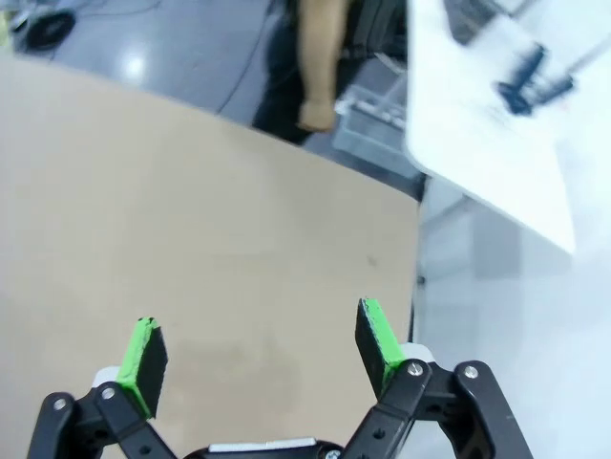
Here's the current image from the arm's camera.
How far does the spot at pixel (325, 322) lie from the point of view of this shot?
16.8 inches.
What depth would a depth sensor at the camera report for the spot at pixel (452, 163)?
22.9 inches.
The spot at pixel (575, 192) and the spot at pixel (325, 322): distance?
34.4 inches.
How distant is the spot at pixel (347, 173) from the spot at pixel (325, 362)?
10.8 inches.
